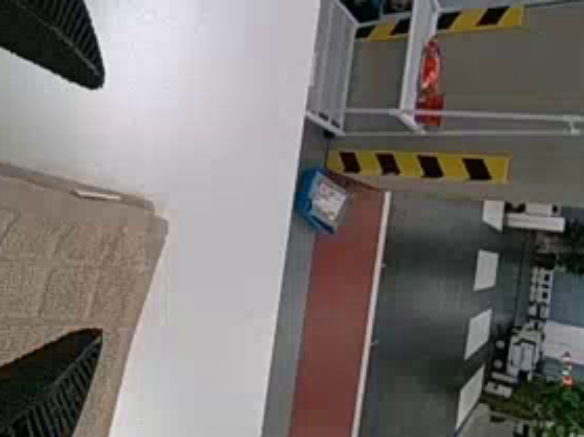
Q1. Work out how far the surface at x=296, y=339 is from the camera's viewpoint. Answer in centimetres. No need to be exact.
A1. 213 cm

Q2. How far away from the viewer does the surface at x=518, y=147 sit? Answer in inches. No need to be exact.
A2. 68 in

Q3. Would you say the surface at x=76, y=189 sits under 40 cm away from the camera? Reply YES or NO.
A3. YES

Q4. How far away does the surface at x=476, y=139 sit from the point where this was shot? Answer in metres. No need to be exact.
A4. 1.81 m

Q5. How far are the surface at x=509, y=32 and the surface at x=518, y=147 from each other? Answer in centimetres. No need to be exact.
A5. 47 cm

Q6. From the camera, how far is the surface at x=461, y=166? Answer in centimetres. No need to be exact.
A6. 185 cm

